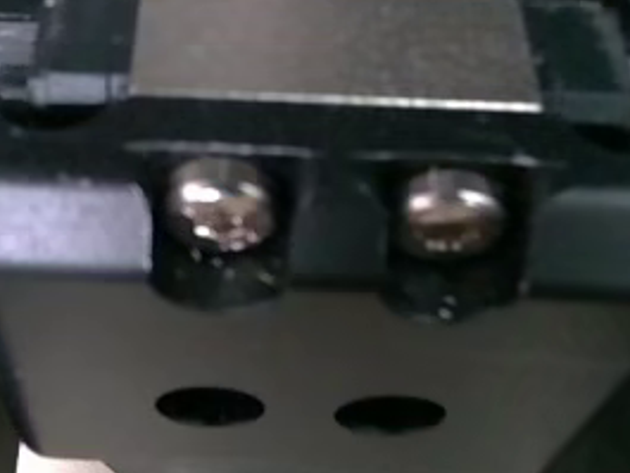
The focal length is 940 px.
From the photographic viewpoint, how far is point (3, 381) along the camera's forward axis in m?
0.05

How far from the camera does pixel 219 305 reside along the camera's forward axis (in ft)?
0.16

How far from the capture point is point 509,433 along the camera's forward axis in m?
0.06

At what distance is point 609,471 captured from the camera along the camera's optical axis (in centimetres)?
7.4

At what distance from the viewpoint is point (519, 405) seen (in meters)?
0.06

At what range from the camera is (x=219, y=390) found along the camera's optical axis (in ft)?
0.19

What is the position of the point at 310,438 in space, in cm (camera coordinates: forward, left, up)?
(6.0, 0.1, -1.2)

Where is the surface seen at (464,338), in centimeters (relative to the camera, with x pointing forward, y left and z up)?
(5.3, -0.8, -0.5)

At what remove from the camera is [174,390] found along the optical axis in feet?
0.18

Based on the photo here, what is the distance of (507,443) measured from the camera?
0.201 feet

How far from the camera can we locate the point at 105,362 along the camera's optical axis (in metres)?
0.05
